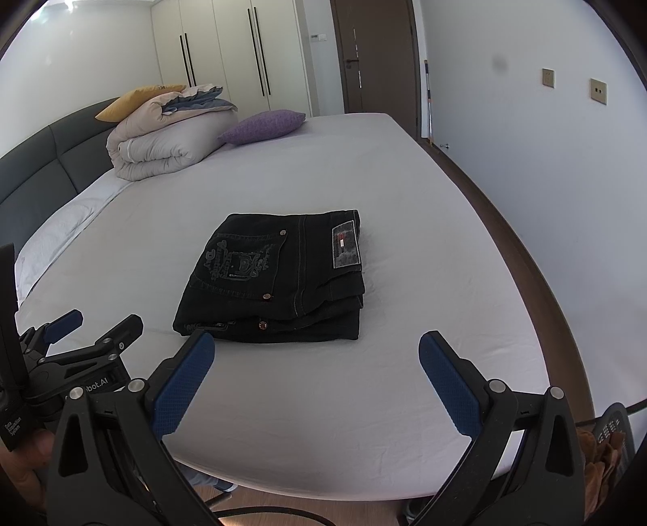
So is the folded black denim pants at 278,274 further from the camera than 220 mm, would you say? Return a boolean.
true
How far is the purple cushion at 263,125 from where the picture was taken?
986 mm
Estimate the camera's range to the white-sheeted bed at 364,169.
582 mm
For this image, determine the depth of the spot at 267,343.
268 mm
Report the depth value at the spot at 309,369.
239 mm
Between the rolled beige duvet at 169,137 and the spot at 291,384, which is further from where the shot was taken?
the rolled beige duvet at 169,137
